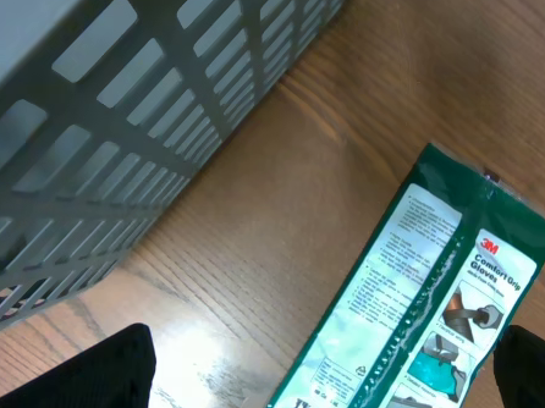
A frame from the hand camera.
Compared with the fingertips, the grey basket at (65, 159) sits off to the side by 3.3 inches to the left.
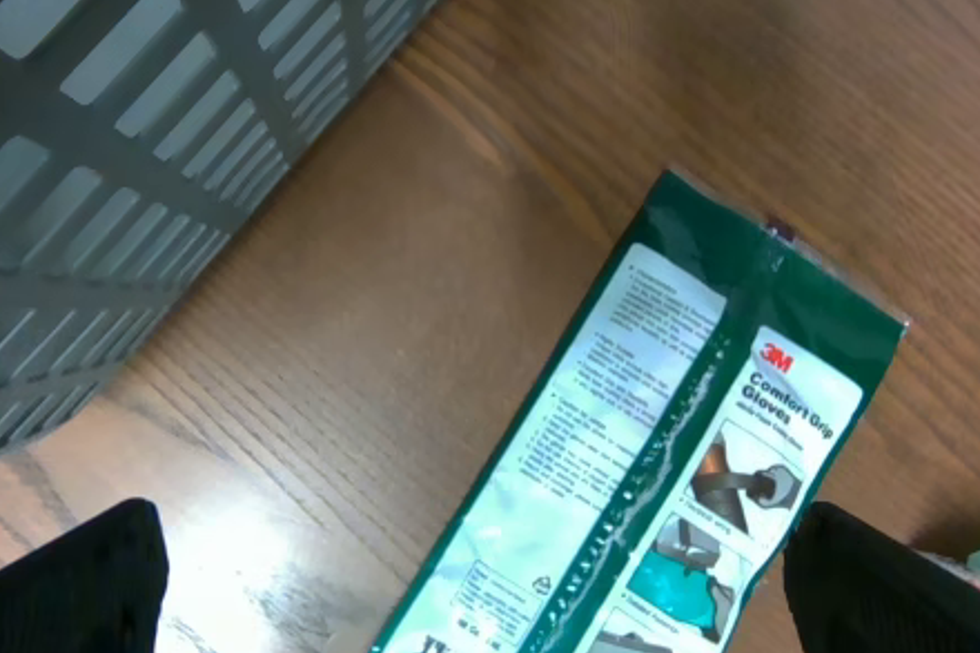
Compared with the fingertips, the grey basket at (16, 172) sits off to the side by 3.1 inches to the left.
